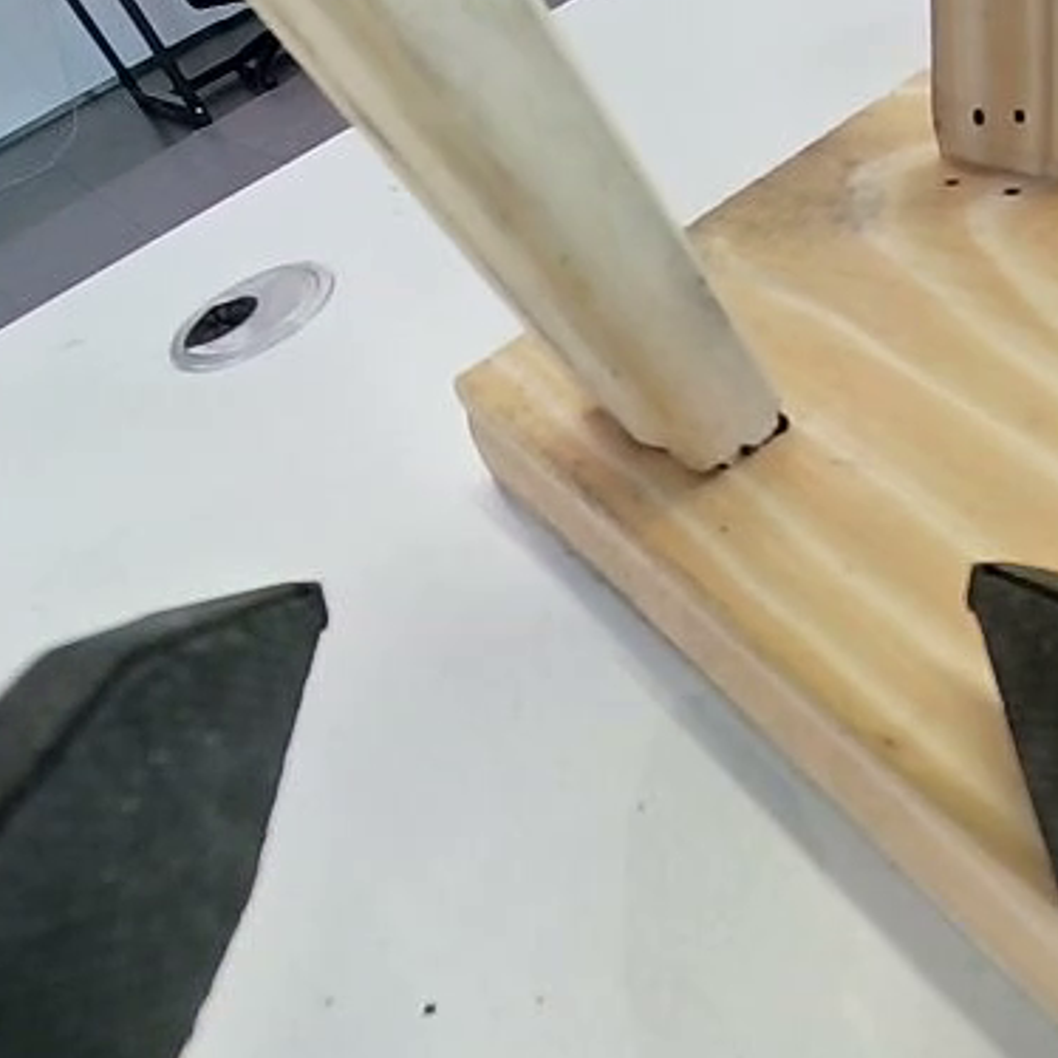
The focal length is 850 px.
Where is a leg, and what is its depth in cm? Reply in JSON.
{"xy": [417, 18], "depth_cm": 9.3}
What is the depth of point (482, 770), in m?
0.161
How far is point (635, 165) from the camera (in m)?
0.114
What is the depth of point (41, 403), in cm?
32.8
